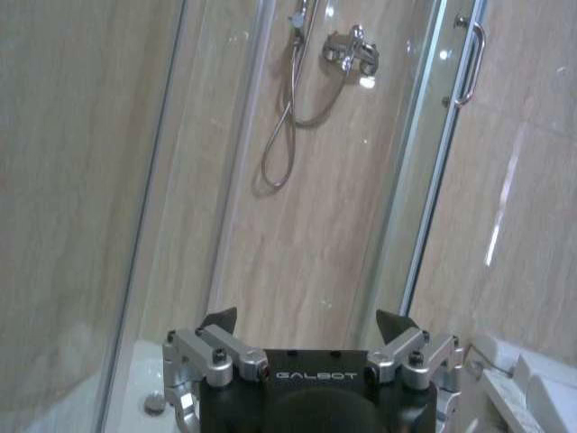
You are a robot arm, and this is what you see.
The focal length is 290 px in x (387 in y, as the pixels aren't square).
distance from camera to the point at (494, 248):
1.04 metres
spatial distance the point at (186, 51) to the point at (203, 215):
0.78 metres
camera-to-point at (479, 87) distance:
1.02 metres
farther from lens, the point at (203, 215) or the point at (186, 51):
The point at (203, 215)
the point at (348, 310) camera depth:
1.04 metres
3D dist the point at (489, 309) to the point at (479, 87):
0.59 metres
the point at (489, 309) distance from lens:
1.04 metres
